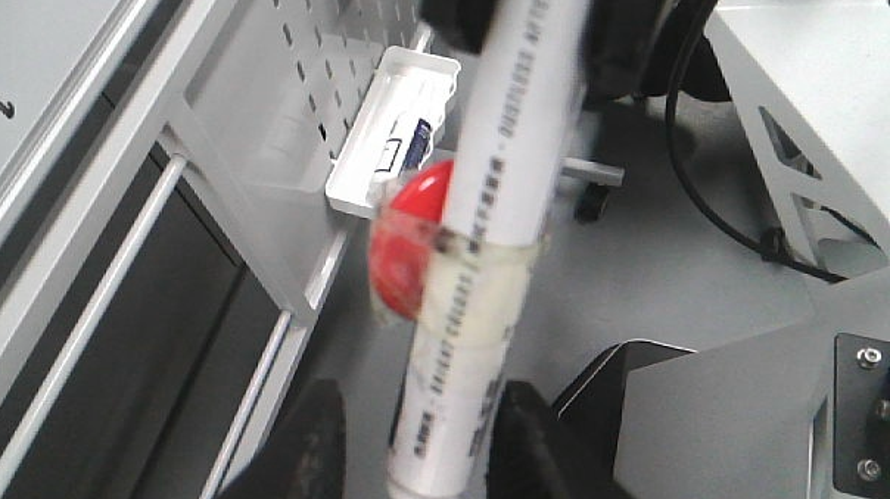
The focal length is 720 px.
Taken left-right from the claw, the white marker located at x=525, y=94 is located 0.5 inches to the right.
